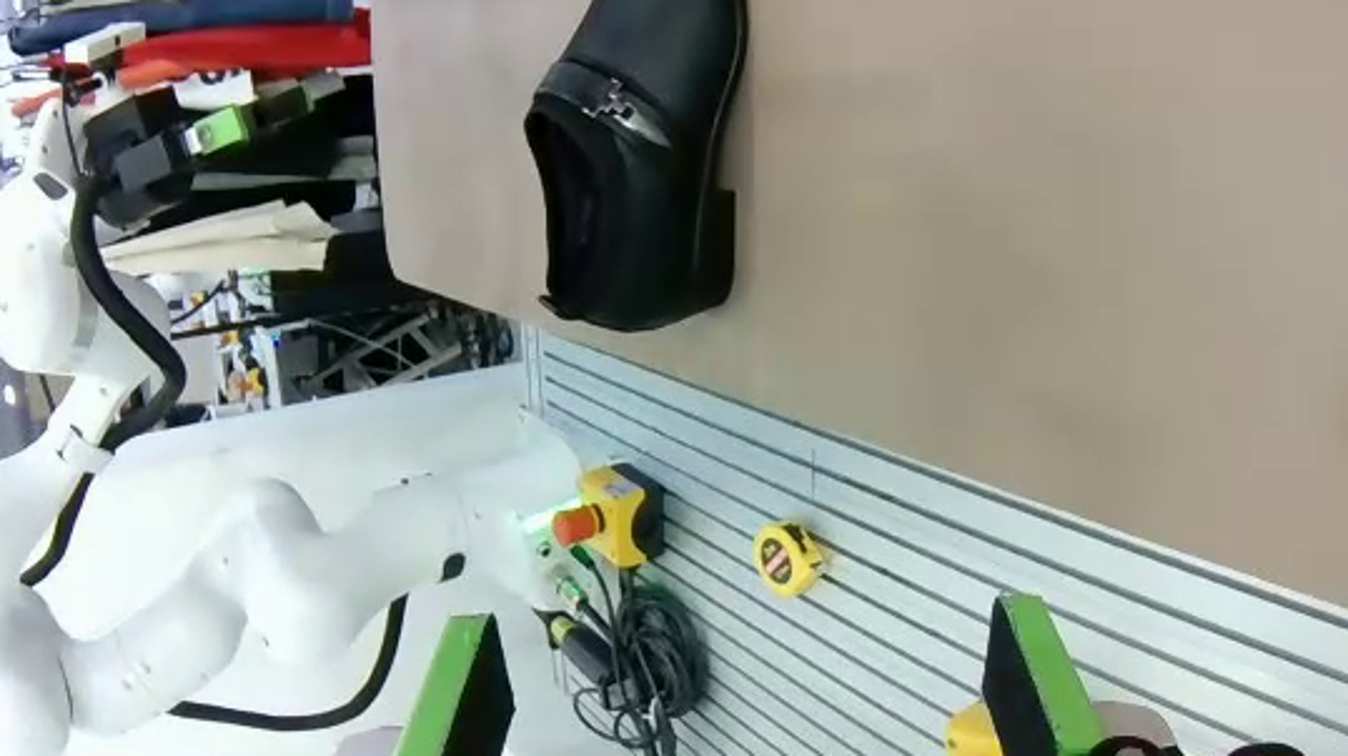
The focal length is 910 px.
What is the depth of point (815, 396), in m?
0.475
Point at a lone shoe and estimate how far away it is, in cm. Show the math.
Position in the image: (647, 96)
Edge pixels: (542, 81), (734, 93)
Size in pixels = sqrt((734 - 542)^2 + (93 - 81)^2) = 192 px
Actual size ≈ 10.3 cm
Depth = focal length * actual size / size in pixels = 910 * 10.3 / 192 = 48.8 cm
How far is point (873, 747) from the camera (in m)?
0.703
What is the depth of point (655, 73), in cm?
44.9
